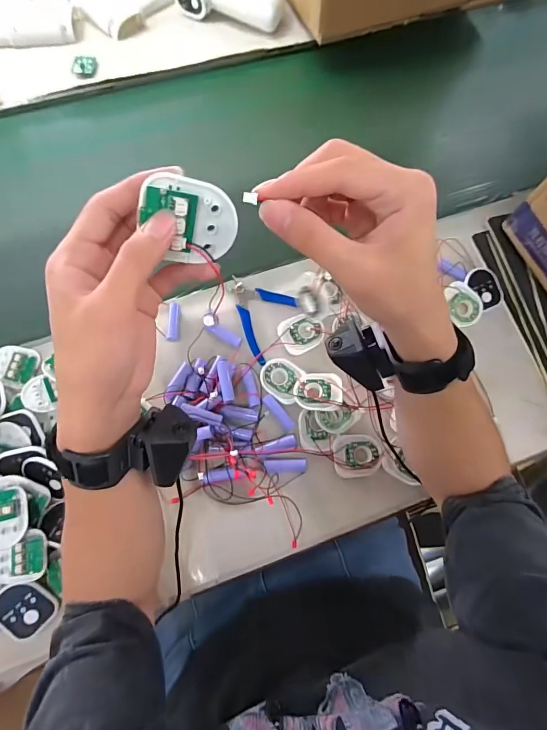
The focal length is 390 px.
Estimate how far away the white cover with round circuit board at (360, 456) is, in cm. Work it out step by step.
Opposite edges: (332, 456), (382, 456)
Physical size ≈ 5.9 cm
Apparent size = 382 - 332 = 50 px
Depth = focal length × physical size / apparent size = 390 × 5.9 / 50 = 46.0 cm
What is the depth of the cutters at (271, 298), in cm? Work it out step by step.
Opposite edges: (261, 289), (261, 366)
Physical size ≈ 10.0 cm
Apparent size = 366 - 289 = 77 px
Depth = focal length × physical size / apparent size = 390 × 10.0 / 77 = 50.6 cm
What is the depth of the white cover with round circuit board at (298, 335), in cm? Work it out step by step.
Opposite edges: (281, 343), (321, 323)
Physical size ≈ 5.8 cm
Apparent size = √((321 - 281)² + (343 - 323)²) = 45 px
Depth = focal length × physical size / apparent size = 390 × 5.8 / 45 = 50.3 cm
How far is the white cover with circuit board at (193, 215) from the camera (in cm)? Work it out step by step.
Opposite edges: (137, 219), (238, 219)
Physical size ≈ 6.0 cm
Apparent size = 238 - 137 = 101 px
Depth = focal length × physical size / apparent size = 390 × 6.0 / 101 = 23.2 cm
